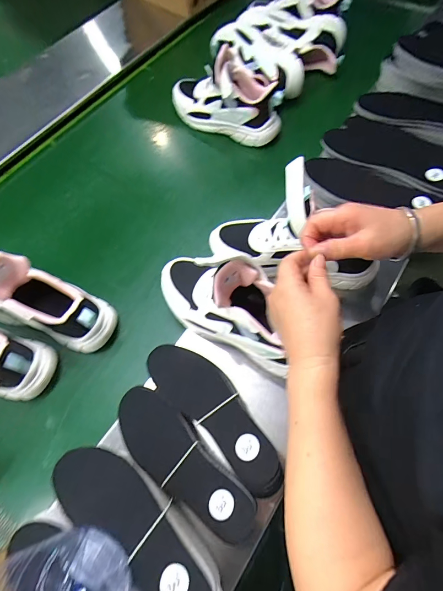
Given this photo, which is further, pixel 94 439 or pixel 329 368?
pixel 94 439

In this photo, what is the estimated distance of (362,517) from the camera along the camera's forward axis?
22.5cm

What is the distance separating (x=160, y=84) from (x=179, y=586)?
3.282 ft

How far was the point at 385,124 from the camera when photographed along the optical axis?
68.2cm

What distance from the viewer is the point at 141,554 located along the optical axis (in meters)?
0.32

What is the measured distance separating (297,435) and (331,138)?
0.56 metres

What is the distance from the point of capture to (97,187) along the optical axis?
671mm

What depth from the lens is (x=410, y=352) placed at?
0.23 meters

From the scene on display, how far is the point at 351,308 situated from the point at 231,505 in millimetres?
367

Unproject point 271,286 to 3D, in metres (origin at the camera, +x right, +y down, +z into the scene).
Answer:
(0.065, -0.012, 0.420)

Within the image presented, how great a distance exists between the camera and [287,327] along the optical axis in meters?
0.27

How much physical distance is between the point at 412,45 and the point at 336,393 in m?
0.78

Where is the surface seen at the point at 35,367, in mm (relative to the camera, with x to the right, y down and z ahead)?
(-278, 107, 485)

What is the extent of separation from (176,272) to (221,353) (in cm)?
14.3

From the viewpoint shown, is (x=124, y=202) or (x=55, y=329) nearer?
(x=55, y=329)

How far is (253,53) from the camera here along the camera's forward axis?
75.5 centimetres

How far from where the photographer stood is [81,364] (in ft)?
1.69

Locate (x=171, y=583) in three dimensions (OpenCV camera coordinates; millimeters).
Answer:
(-48, 277, 312)

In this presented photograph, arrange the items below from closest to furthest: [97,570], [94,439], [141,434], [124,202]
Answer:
1. [97,570]
2. [141,434]
3. [94,439]
4. [124,202]

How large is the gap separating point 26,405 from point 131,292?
236 millimetres

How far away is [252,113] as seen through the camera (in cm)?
67.6

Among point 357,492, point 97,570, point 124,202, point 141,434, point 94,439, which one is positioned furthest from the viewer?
point 124,202

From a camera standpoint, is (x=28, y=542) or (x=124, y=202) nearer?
(x=28, y=542)
